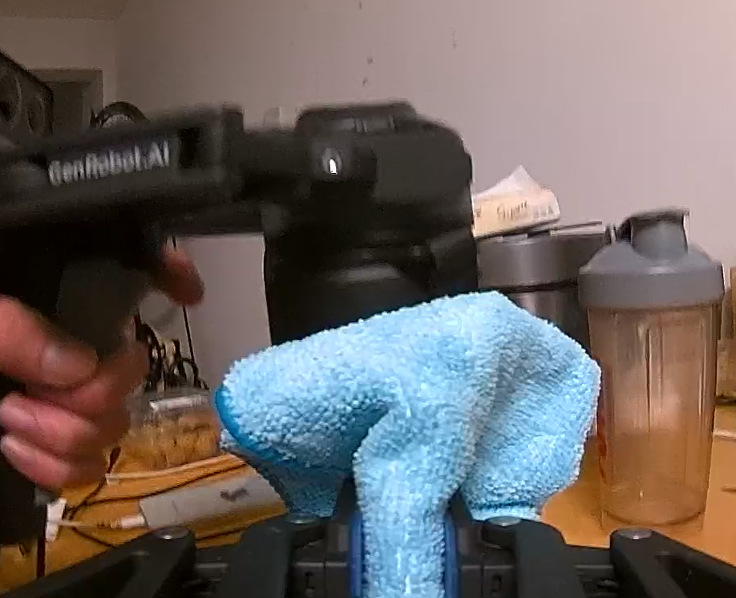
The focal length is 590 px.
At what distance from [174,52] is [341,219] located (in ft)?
7.61

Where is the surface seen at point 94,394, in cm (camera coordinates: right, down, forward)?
(-9.2, 3.1, 18.4)

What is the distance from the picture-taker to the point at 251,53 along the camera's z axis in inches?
69.03

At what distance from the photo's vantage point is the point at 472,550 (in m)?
0.09

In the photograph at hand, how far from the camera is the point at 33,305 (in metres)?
0.18

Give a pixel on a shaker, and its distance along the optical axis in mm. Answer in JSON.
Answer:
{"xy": [653, 369], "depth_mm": 323}

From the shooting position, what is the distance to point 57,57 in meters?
2.40

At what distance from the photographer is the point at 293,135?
141 millimetres

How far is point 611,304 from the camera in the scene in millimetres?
329

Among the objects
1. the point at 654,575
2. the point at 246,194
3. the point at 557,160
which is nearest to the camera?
the point at 654,575

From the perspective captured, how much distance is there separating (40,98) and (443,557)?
0.746 ft

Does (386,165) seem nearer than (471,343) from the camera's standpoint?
No

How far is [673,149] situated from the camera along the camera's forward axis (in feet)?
2.95

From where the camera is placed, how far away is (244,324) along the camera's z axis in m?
1.91

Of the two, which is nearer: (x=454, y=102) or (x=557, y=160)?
(x=557, y=160)

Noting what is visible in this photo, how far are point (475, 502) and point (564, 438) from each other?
2.4 centimetres

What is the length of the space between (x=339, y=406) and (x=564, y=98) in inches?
42.57

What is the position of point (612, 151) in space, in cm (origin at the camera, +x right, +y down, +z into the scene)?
(43.1, -27.0, 98.3)
